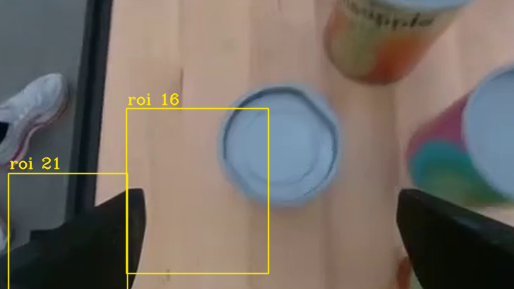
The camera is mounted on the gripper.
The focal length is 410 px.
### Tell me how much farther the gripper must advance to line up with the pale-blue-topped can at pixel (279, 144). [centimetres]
9.8cm

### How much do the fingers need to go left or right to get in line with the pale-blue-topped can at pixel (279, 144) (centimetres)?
Right: 1.0cm

